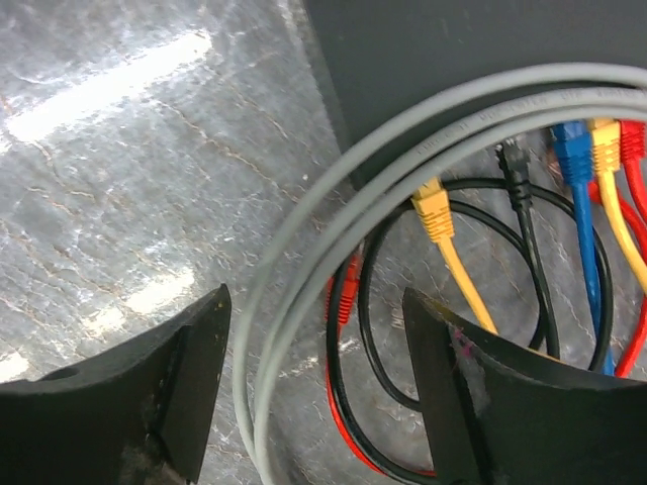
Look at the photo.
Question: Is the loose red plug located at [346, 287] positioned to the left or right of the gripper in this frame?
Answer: right

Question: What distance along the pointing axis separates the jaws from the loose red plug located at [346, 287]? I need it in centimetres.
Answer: 2.3

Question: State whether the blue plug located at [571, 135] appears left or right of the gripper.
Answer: right

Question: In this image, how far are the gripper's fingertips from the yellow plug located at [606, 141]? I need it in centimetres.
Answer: 15.2

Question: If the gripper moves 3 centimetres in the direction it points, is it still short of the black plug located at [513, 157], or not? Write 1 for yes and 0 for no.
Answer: 1

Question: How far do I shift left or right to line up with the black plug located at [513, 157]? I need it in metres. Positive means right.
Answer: +0.088

